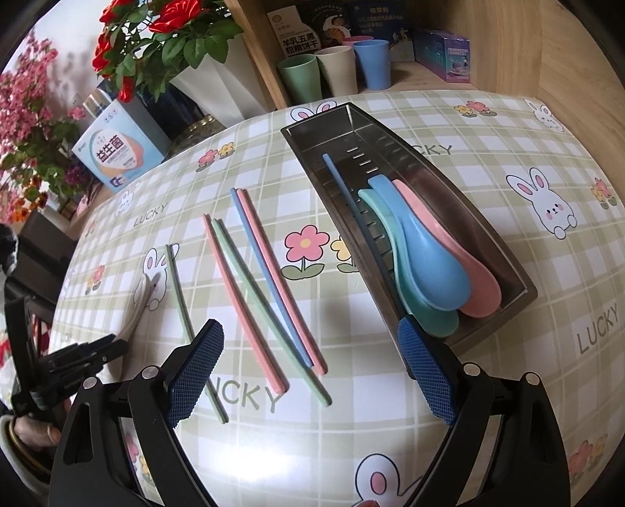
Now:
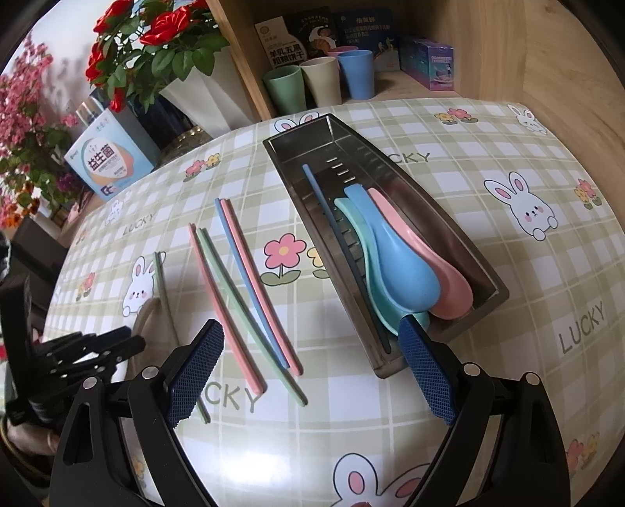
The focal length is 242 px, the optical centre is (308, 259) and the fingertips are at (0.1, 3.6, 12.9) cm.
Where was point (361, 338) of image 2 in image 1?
[392, 335]
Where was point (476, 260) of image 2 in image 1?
[506, 257]
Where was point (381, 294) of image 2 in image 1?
[411, 290]
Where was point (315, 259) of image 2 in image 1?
[340, 252]
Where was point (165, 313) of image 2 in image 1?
[179, 308]
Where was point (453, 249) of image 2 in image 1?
[480, 245]
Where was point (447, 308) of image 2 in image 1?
[477, 306]
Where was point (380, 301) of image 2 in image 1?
[410, 297]
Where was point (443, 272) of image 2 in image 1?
[472, 268]
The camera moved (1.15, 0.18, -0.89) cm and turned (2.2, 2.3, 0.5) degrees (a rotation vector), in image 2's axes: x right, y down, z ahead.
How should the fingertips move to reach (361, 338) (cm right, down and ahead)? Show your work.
Match in image 1: (392, 335)
Lens distortion: too large to triangulate
Estimated depth ~ 12.5 cm
Right of the camera ~ 2.9 cm
Down from the camera ~ 4.4 cm
From the fingertips = (right, down, depth) - fingertips = (2.9, 4.4, 12.5) - (0.1, 3.6, 12.9) = (2.8, 0.8, -0.4) cm
Would the fingertips close on that exact spot? maybe
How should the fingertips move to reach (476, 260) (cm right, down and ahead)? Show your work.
Match in image 1: (506, 257)
Lens distortion: too large to triangulate
Estimated depth ~ 12.8 cm
Right of the camera ~ 10.8 cm
Down from the camera ~ 0.1 cm
From the fingertips = (right, down, depth) - fingertips = (10.8, 0.1, 12.8) - (0.1, 3.6, 12.9) = (10.7, -3.5, -0.1) cm
Would the fingertips close on that exact spot? no
